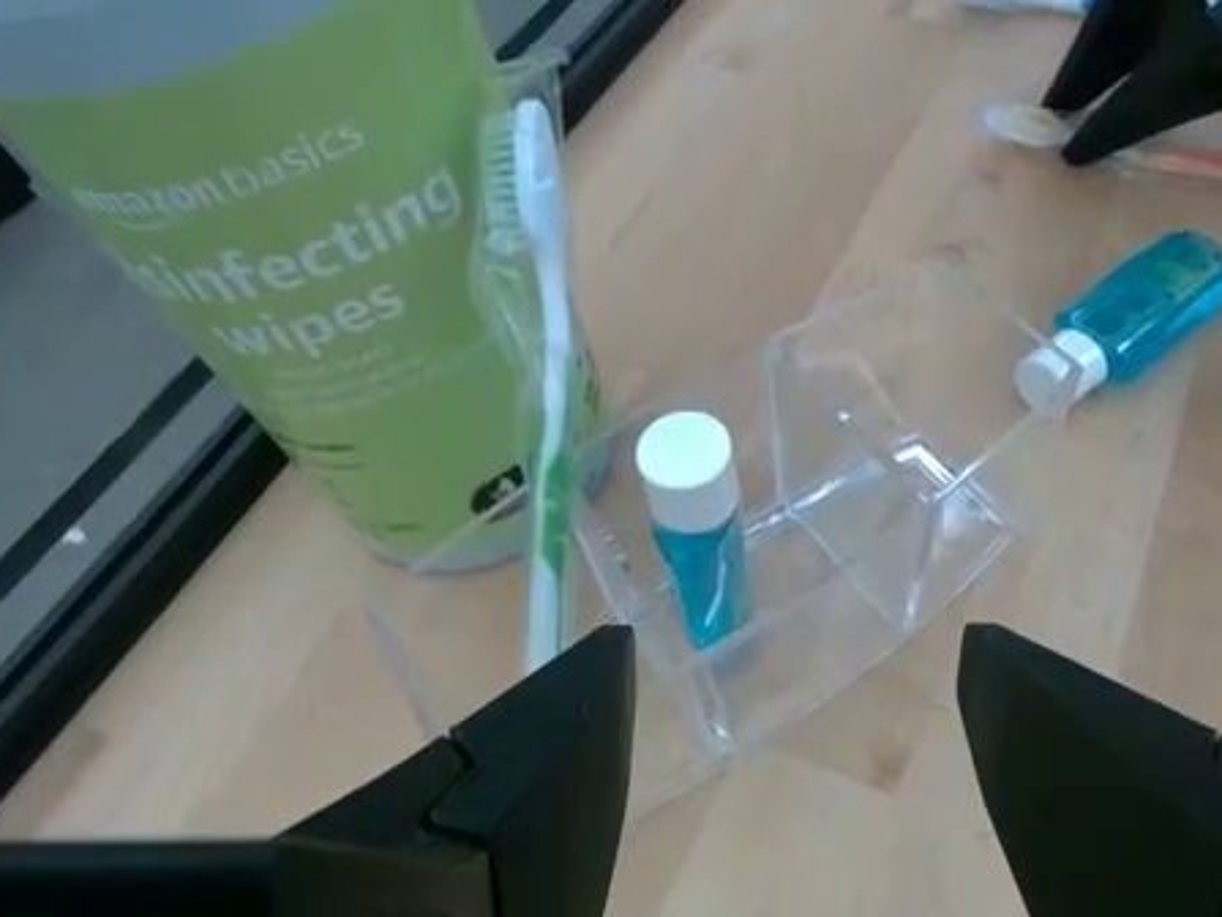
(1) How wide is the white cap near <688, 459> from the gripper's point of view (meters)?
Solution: 0.021 m
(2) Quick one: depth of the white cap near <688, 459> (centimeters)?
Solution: 19.9 cm
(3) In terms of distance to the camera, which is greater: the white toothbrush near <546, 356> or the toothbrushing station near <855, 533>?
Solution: the toothbrushing station
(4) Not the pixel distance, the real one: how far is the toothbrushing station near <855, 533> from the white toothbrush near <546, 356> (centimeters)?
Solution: 13.4 cm
